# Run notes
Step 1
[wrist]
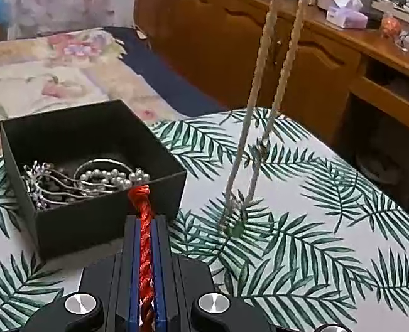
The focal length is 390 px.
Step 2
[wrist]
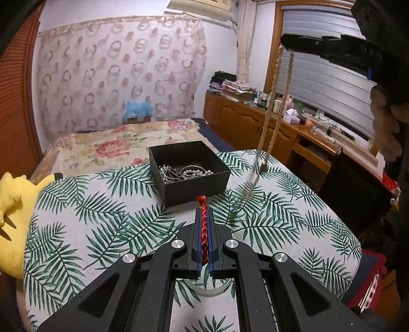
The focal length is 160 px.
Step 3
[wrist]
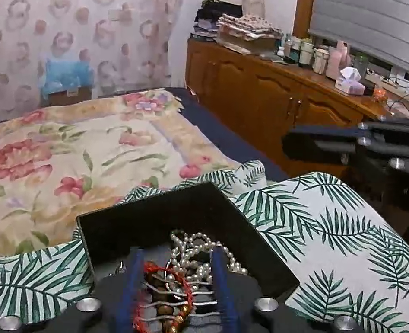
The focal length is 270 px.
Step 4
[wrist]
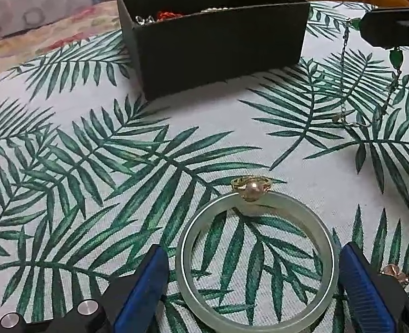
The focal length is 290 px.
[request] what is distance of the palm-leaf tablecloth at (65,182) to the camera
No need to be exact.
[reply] about 16 cm
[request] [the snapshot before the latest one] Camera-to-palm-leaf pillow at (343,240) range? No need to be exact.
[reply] about 29 cm
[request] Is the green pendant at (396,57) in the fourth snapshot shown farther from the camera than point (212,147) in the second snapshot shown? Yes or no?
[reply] no
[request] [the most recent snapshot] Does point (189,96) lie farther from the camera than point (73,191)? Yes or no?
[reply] yes
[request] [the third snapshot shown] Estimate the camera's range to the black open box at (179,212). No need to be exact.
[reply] about 24 cm
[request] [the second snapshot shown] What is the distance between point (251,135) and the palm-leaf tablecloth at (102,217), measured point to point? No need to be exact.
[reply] about 159 cm
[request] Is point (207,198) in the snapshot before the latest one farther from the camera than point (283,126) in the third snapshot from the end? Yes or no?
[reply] no
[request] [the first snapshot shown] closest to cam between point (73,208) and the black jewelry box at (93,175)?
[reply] point (73,208)
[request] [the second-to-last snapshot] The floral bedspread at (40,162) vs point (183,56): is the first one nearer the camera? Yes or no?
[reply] yes
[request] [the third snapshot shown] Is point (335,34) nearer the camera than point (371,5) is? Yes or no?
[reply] no
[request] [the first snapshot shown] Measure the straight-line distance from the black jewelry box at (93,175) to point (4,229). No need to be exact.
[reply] about 10 cm
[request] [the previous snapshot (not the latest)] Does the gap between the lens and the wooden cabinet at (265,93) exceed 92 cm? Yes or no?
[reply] yes
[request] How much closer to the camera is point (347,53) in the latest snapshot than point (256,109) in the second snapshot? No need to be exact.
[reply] 127 cm
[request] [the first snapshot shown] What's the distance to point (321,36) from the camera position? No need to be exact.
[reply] about 134 cm
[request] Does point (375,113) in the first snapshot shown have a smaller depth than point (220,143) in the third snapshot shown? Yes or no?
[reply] no
